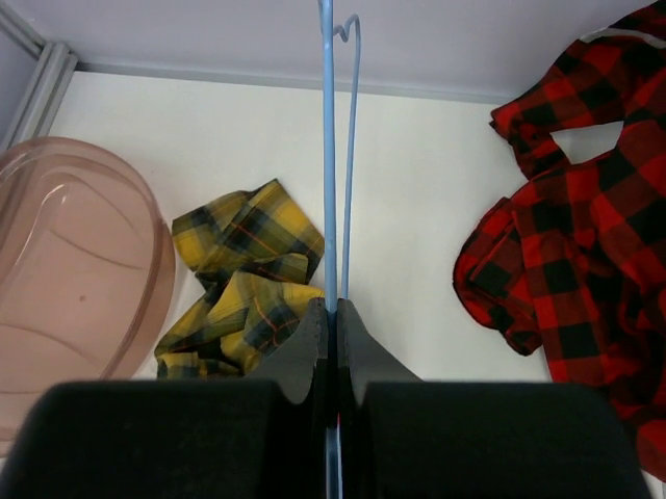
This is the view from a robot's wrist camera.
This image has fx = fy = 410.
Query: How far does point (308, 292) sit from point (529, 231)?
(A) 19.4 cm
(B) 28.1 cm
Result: (B) 28.1 cm
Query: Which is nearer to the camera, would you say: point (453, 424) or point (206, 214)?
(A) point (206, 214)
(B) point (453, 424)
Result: (B) point (453, 424)
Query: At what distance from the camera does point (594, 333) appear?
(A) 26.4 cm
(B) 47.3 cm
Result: (B) 47.3 cm
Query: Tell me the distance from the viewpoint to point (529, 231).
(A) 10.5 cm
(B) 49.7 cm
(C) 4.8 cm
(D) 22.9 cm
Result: (B) 49.7 cm
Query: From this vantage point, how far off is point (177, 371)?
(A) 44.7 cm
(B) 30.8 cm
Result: (A) 44.7 cm
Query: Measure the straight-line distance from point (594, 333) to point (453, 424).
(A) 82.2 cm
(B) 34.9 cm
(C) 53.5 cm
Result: (C) 53.5 cm
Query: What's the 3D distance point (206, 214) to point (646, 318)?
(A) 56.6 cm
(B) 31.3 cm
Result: (A) 56.6 cm
